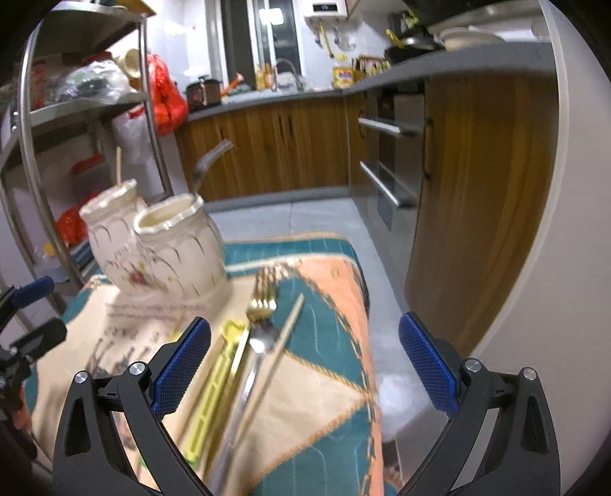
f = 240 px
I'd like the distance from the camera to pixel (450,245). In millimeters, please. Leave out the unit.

419

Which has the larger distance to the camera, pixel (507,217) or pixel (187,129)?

pixel (187,129)

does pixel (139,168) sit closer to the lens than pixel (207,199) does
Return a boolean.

true

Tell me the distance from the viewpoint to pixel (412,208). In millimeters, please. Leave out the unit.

608

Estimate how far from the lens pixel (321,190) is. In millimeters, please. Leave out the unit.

1622

